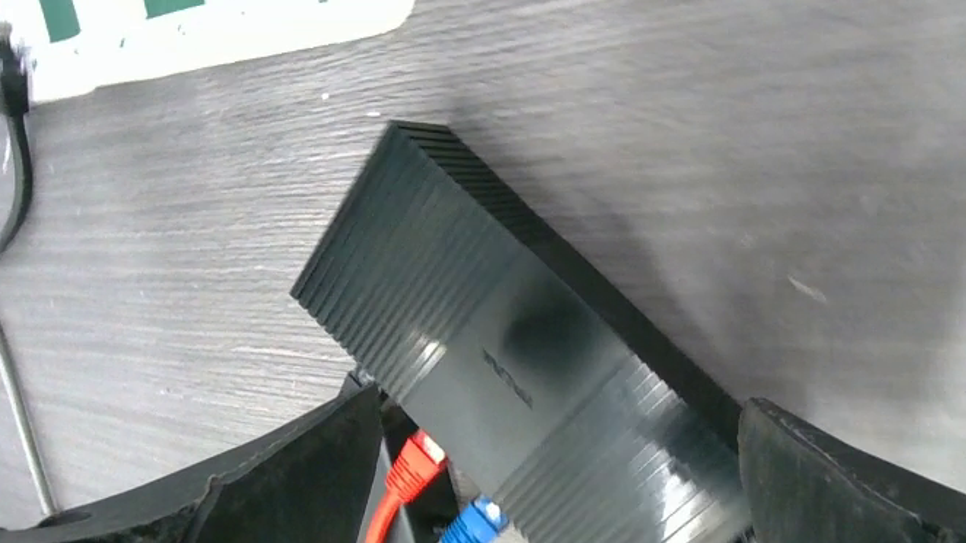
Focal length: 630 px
The black plug @ (5, 63) sits 312 mm from the gripper's fingertips.
